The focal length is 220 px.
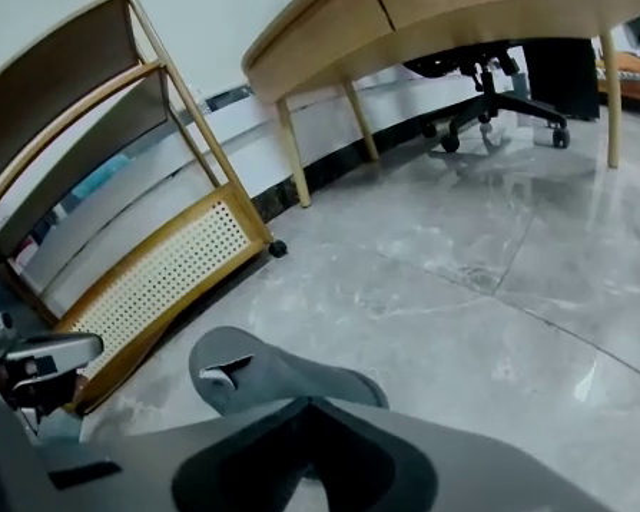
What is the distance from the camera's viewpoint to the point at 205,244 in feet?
1.292

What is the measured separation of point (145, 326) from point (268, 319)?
0.900ft

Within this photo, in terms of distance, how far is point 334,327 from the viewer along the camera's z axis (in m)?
0.269

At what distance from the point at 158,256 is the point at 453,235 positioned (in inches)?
20.56

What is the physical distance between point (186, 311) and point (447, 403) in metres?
0.556

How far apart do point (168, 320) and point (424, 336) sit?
45.8 cm

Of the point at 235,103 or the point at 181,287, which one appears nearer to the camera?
the point at 181,287

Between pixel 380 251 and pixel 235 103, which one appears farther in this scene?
pixel 235 103

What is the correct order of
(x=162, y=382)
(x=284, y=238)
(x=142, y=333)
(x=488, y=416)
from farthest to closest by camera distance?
(x=284, y=238)
(x=142, y=333)
(x=162, y=382)
(x=488, y=416)

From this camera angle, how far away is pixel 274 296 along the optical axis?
0.380 meters

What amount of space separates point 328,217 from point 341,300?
0.325 metres

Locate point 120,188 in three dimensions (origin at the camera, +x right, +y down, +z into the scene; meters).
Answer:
(-0.554, -0.215, 0.472)

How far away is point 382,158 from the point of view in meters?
0.913

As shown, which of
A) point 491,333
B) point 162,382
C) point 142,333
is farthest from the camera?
point 142,333

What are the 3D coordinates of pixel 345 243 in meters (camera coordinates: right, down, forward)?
(0.052, -0.027, 0.437)

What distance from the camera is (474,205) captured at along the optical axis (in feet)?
1.240

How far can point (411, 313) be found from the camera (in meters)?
0.242

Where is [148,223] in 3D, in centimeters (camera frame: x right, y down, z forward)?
(-51.4, -11.8, 54.7)

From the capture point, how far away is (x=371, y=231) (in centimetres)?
43.6

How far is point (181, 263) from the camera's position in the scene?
373 millimetres

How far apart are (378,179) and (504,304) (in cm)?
57.1

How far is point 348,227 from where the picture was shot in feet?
1.600

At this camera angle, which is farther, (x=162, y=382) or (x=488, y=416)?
(x=162, y=382)
